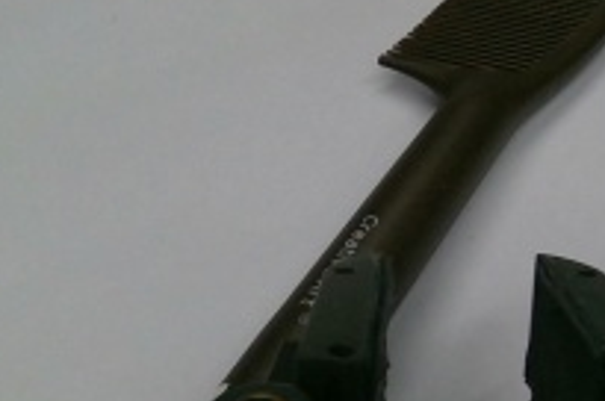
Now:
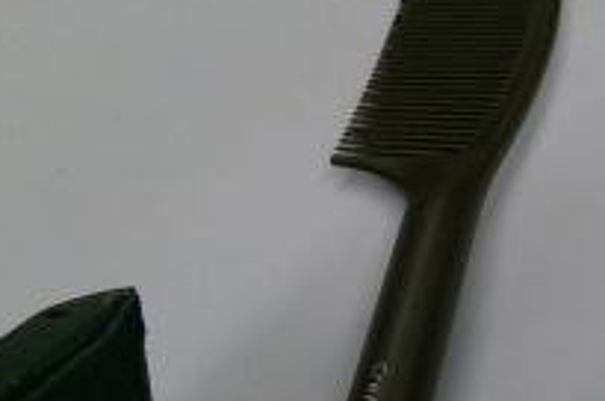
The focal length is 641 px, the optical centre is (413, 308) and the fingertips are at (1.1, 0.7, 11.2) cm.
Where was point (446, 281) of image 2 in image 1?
[463, 170]
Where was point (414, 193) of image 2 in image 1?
[452, 97]
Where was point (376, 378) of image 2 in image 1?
[364, 227]
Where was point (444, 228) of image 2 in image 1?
[474, 125]
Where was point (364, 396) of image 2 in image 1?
[347, 240]
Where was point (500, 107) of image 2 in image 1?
[563, 45]
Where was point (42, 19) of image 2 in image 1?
out of view
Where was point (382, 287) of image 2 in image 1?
[396, 162]
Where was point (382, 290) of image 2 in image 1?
[396, 164]
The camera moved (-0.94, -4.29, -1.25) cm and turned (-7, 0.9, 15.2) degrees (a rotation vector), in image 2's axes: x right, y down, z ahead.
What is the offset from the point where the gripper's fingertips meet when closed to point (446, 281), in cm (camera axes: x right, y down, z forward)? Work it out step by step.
Match in image 1: (463, 170)
Lens distortion: small
Without the rotation = (463, 170) rotated by (7, -0.9, -15.2) degrees = (405, 79)
Disparity in y = 79 - 281 = -202 px
Pixels from centre = 79 - 308 = -229 px
Depth = (focal length * move down - pixels from centre * move ahead) / disparity = (641 * (-4.29) - (-229) * (-1.25)) / (-202) = (-2749.89 - 286.25) / (-202) = -3036.14 / (-202) = 15.0 cm
Right of the camera = (x - centre x) * depth / focal length = (446 - 413) * 15.0 / 641 = 0.8 cm
Down from the camera = (y - centre y) * depth / focal length = (281 - 308) * 15.0 / 641 = -0.6 cm
Offset = (right, down, depth) - fingertips = (0.8, -0.6, 15.0) - (1.1, 0.7, 11.2) = (-0.3, -1.3, 3.8) cm
Between the fingers? no
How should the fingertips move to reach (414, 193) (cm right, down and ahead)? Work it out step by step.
Match in image 1: (452, 97)
Lens distortion: small
Without the rotation = (452, 97) rotated by (7, -0.9, -15.2) degrees = (374, 5)
Disparity in y = 5 - 193 = -188 px
Pixels from centre = 5 - 308 = -303 px
Depth = (focal length * move down - pixels from centre * move ahead) / disparity = (641 * (-4.29) - (-303) * (-1.25)) / (-188) = (-2749.89 - 378.75) / (-188) = -3128.64 / (-188) = 16.6 cm
Right of the camera = (x - centre x) * depth / focal length = (414 - 413) * 16.6 / 641 = 0.0 cm
Down from the camera = (y - centre y) * depth / focal length = (193 - 308) * 16.6 / 641 = -3.0 cm
Offset = (right, down, depth) - fingertips = (0.0, -3.0, 16.6) - (1.1, 0.7, 11.2) = (-1.1, -3.7, 5.4) cm
Between the fingers? no
